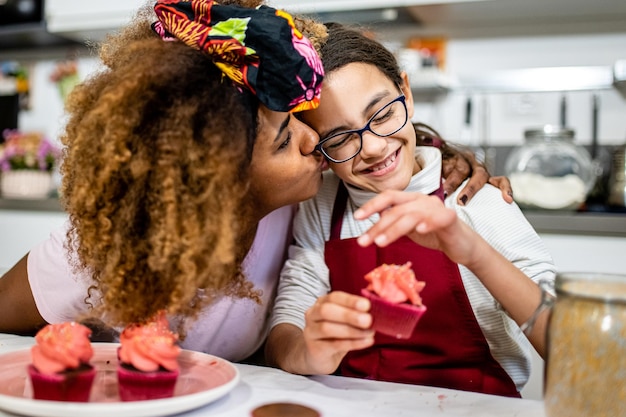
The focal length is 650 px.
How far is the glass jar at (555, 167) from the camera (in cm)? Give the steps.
Edge pixels: (504, 167), (594, 167)
True size ≈ 29.0 cm
Size in pixels = 594 − 504 = 90 px
Depth = focal length × true size ÷ size in pixels = 650 × 29.0 ÷ 90 = 209.4 cm
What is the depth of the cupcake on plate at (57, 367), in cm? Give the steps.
Edge pixels: (63, 322), (62, 401)
True size ≈ 9.9 cm
Size in pixels = √((63 − 62)² + (401 − 322)²) = 79 px
Depth = focal length × true size ÷ size in pixels = 650 × 9.9 ÷ 79 = 81.5 cm
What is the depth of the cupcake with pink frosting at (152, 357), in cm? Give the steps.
Edge pixels: (157, 315), (157, 399)
True size ≈ 11.0 cm
Size in pixels = 399 − 315 = 84 px
Depth = focal length × true size ÷ size in pixels = 650 × 11.0 ÷ 84 = 85.1 cm
